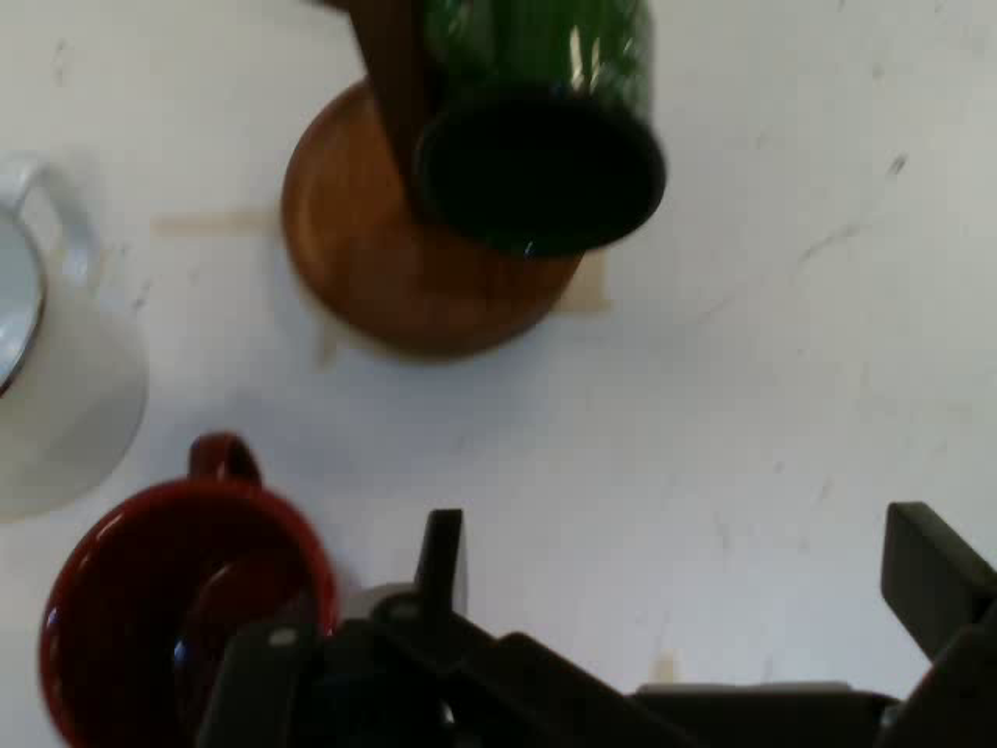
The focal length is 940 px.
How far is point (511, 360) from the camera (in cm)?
42.8
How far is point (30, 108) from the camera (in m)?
0.507
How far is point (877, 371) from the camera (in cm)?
40.8
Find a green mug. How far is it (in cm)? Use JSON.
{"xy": [541, 159], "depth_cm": 36.9}
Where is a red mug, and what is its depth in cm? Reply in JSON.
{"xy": [206, 553], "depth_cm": 38.2}
